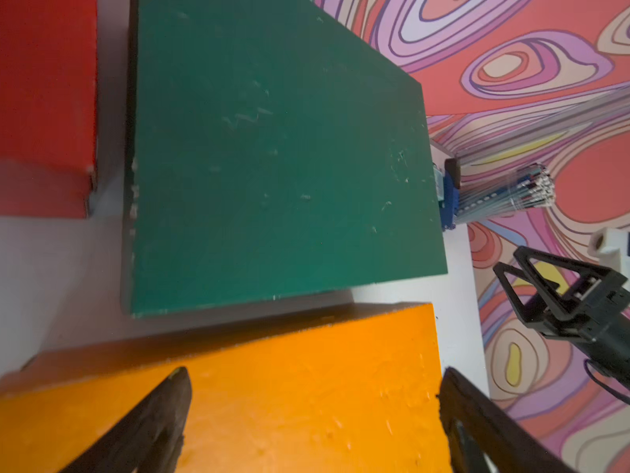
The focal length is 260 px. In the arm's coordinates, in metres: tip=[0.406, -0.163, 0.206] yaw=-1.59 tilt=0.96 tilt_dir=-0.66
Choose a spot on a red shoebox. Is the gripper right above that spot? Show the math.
Red shoebox: at (14, 51)
Spot straight below the gripper: (226, 354)
Gap right in the picture ~ -0.104 m
Gap up in the picture ~ 0.125 m
Picture right, in the arm's axes = (cos(yaw), sin(yaw)) = (cos(-1.59), sin(-1.59)) = (-0.019, -1.000)
Picture up, in the arm's axes = (-sin(yaw), cos(yaw)) = (1.000, -0.019)
Move = gap right * picture right + gap up * picture up = -0.104 * (-0.019, -1.000) + 0.125 * (1.000, -0.019) = (0.127, 0.102) m
Goal = tip + move = (0.406, -0.163) + (0.127, 0.102) = (0.533, -0.061) m
Length of the move = sqrt(0.127**2 + 0.102**2) = 0.163 m
Lined up (within 0.02 m)? 0.163 >= 0.02, so no
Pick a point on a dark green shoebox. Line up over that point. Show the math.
Dark green shoebox: at (282, 184)
Spot straight below the gripper: (226, 354)
Gap right in the picture ~ 0.033 m
Gap up in the picture ~ 0.105 m
Picture right, in the arm's axes = (cos(yaw), sin(yaw)) = (cos(-1.59), sin(-1.59)) = (-0.019, -1.000)
Picture up, in the arm's axes = (-sin(yaw), cos(yaw)) = (1.000, -0.019)
Move = gap right * picture right + gap up * picture up = 0.033 * (-0.019, -1.000) + 0.105 * (1.000, -0.019) = (0.104, -0.035) m
Goal = tip + move = (0.406, -0.163) + (0.104, -0.035) = (0.510, -0.198) m
Length of the move = sqrt(0.104**2 + (-0.035)**2) = 0.110 m
Lined up before the move (within 0.02 m)? 0.110 >= 0.02, so no
